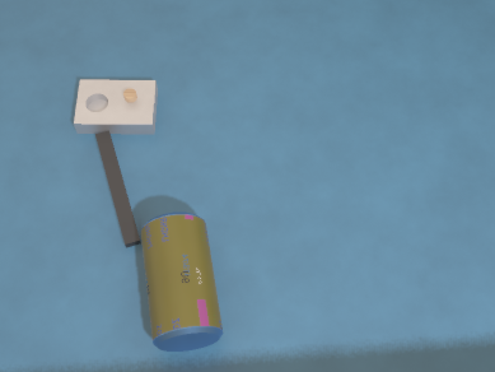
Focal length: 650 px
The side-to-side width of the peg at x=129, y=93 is 1.4 cm.
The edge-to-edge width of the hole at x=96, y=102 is 2.6 cm.
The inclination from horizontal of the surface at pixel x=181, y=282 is 3°.
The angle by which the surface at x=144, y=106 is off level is 0°.
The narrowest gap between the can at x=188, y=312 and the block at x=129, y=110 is 13.4 cm.
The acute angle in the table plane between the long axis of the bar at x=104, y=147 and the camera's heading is 20°.
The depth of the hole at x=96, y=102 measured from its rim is 1.1 cm.
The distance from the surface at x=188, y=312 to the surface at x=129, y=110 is 26.7 cm.
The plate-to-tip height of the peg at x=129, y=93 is 0.8 cm.
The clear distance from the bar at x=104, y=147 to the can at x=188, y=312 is 1.2 cm.
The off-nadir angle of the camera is 29°.
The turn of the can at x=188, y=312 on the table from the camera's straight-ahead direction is 11°.
